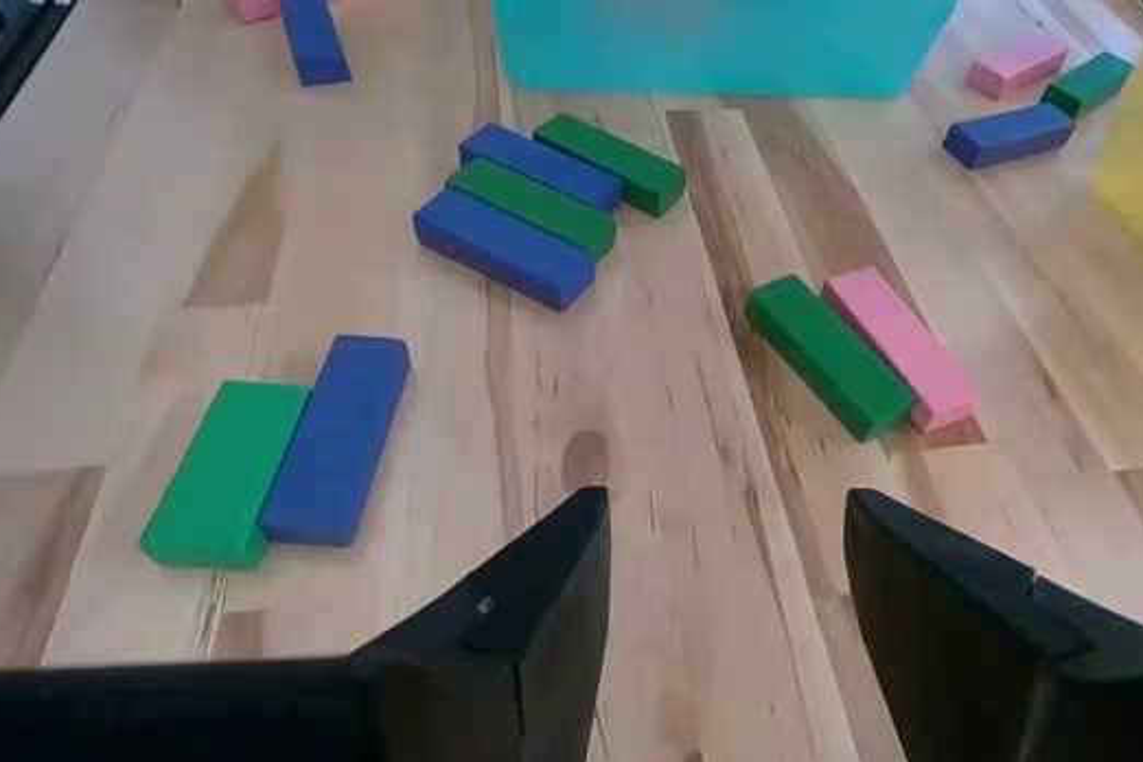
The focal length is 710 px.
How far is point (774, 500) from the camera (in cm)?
24.7
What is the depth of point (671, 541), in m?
0.234
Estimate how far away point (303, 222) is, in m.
0.307
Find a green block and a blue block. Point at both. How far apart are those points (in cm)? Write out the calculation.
Green block: at (200, 533), depth ≈ 20.4 cm
Blue block: at (318, 495), depth ≈ 21.5 cm
Offset in the image plane ≈ 3.1 cm
Depth offset = 21.5 - 20.4 = 1.1 cm
Distance = √(offset in the image plane² + depth offset²) = √(3.1² + 1.1²) = 3.3 cm
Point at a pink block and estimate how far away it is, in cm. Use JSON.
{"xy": [857, 292], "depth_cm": 29.5}
